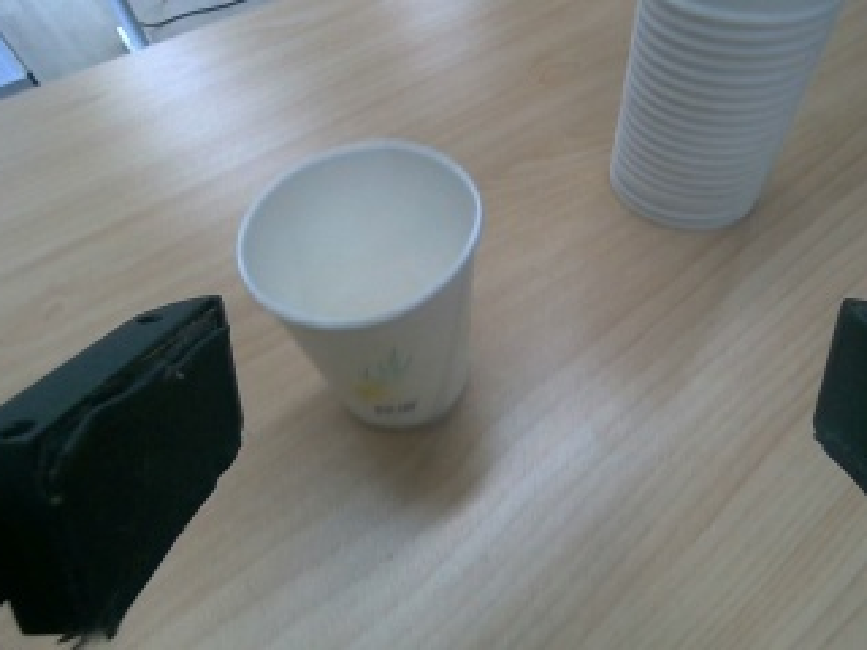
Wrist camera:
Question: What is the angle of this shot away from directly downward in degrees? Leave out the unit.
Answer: 37

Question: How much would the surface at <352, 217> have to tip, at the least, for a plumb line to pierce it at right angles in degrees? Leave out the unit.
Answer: 65

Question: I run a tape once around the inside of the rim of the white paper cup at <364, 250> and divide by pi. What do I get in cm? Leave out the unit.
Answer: 6.4

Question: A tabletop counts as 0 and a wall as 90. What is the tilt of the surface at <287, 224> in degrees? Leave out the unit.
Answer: 65

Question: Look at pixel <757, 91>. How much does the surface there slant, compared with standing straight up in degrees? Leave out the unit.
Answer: 0

